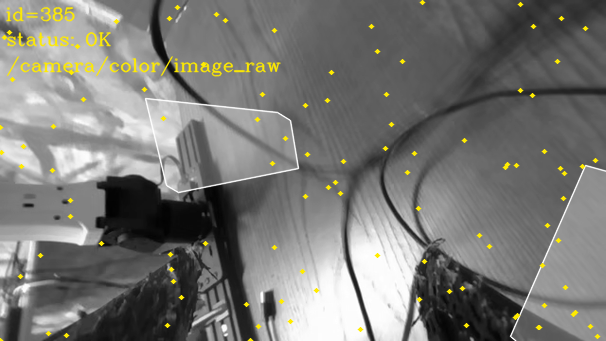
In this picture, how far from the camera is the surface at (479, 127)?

27.0 centimeters.

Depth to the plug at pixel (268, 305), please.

39.0 centimeters.

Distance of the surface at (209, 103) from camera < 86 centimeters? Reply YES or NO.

YES.

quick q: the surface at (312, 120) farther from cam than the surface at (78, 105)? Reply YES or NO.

NO.

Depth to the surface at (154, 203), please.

40.2 centimeters.

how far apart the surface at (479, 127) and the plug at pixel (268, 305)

31.3 centimeters.

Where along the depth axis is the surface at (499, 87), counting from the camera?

26.6 centimeters.

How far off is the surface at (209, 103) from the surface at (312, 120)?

26.8 centimeters.

